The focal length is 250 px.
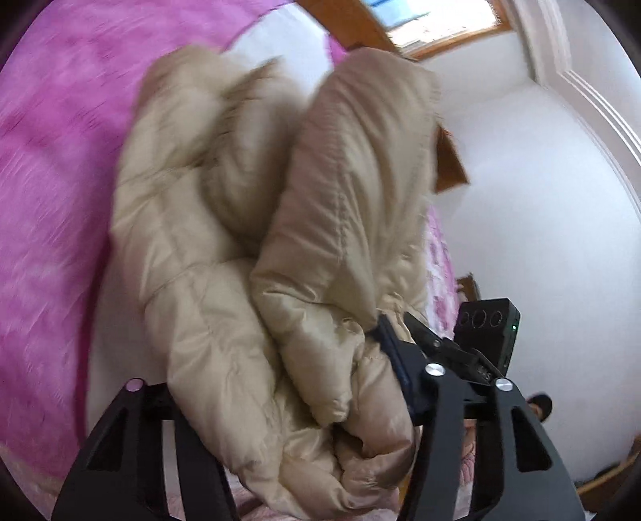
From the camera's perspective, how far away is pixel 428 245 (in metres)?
0.78

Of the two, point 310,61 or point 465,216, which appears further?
point 465,216

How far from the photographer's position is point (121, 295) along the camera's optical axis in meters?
0.11

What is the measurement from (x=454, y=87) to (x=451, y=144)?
1.05m

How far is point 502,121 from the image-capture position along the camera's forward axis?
1846 millimetres

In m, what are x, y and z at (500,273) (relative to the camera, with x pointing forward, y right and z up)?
(1.575, 1.435, -0.082)

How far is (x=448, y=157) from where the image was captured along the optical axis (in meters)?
1.98

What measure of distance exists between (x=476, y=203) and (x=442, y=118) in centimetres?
131.3

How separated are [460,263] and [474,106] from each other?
2049mm

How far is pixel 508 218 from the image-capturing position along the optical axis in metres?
1.63

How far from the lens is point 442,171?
210.0 centimetres

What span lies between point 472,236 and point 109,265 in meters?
2.23

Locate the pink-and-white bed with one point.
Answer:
(52, 200)

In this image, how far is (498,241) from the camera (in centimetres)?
164.5

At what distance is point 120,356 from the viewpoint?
98 mm

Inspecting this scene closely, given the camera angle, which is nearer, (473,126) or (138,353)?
(138,353)

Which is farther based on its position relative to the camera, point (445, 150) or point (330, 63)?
point (445, 150)

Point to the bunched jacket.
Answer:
[240,225]

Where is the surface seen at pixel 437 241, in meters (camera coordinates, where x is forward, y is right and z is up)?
(0.946, 0.496, 0.090)
